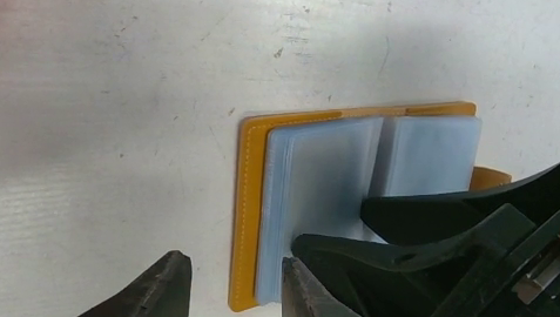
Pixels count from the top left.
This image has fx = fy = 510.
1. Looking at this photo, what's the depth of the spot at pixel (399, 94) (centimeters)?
Its depth is about 28.4 cm.
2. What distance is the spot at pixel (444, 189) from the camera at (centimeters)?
Looks like 30.8 cm.
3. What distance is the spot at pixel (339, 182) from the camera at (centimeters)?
Estimated at 26.7 cm.
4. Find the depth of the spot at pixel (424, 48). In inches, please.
That's 11.2 in.
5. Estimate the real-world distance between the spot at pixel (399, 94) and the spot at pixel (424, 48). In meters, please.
Best guess: 0.027 m.
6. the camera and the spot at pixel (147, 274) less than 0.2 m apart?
yes
